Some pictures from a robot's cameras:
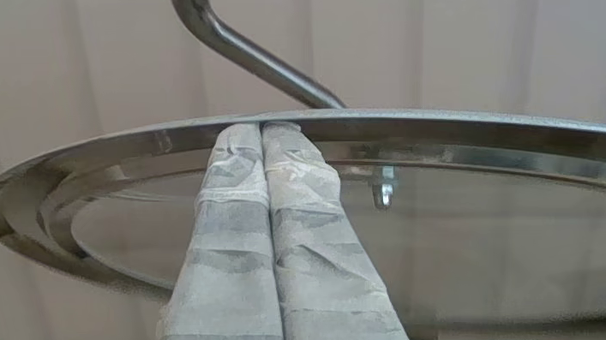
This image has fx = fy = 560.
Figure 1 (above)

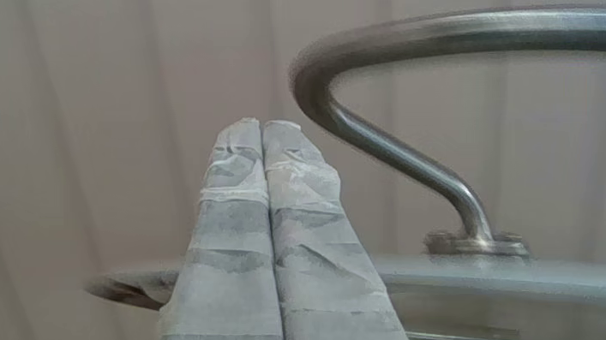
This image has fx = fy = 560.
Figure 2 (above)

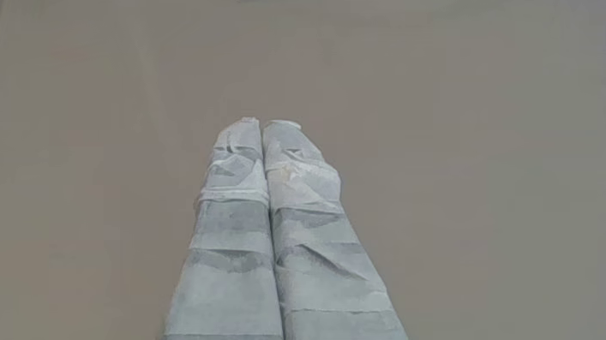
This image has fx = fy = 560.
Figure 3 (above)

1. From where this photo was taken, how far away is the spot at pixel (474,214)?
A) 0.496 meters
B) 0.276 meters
B)
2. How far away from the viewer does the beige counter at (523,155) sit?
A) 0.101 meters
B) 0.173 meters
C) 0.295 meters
C)
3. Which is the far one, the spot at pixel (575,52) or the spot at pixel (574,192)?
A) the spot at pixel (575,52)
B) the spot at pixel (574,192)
A)
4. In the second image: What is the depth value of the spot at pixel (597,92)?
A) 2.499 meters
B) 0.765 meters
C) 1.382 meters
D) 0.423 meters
D)
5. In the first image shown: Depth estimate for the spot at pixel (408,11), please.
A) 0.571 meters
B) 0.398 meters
B)
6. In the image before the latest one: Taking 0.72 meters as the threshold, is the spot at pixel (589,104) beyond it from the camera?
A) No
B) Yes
A)
